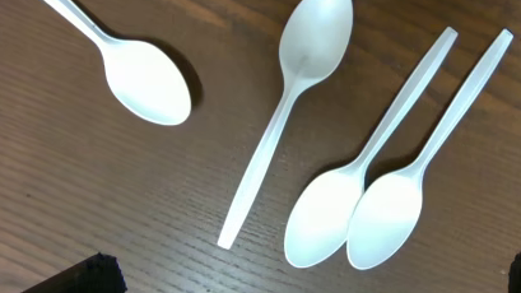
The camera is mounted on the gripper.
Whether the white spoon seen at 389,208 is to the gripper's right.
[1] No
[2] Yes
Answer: 2
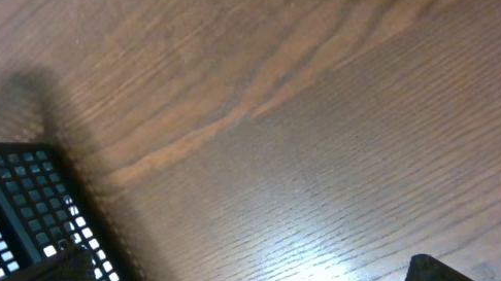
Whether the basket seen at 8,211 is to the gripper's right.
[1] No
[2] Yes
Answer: 1
